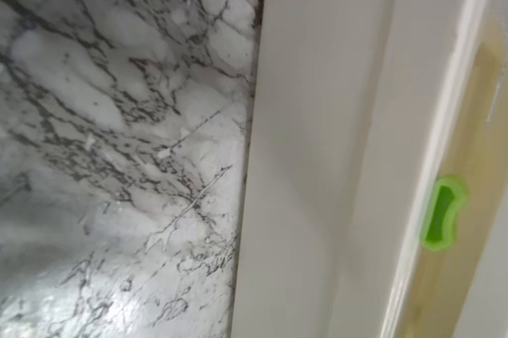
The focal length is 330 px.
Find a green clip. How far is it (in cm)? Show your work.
Position in the image: (448, 197)
Endpoints: (433, 251), (454, 176)
Size in the image = √((454 - 433)² + (251 - 176)²) = 78 px
Physical size ≈ 2.3 cm
Distance from the camera = focal length · physical size / size in the image = 330 · 2.3 / 78 = 9.7 cm
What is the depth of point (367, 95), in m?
0.100
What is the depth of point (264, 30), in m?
0.127
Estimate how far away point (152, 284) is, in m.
0.124
